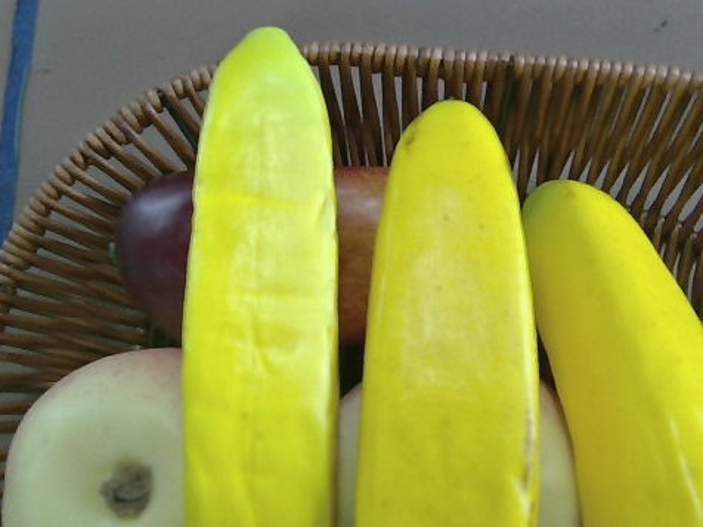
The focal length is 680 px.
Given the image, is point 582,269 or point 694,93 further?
point 694,93

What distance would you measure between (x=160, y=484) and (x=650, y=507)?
0.11 m

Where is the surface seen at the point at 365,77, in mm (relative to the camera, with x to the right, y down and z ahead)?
(4, -57, 212)

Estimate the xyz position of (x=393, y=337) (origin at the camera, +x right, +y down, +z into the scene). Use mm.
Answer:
(8, 14, 128)

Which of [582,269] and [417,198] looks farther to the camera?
[582,269]

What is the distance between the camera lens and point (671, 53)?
24.0cm

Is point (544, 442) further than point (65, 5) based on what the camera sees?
No

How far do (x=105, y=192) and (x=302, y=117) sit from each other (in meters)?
0.10

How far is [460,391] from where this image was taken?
123mm

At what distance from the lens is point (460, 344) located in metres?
0.12

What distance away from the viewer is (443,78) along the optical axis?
0.687 feet

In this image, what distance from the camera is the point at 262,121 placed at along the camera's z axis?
6.20 inches

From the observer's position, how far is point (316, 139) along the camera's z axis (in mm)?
160

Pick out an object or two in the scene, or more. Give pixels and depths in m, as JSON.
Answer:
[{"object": "basket", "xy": [604, 104], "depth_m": 0.203}]

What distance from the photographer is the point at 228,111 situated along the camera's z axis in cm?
16.0

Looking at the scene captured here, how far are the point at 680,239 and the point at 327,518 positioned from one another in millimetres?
154

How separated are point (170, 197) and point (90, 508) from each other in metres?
0.09

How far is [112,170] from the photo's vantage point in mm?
223
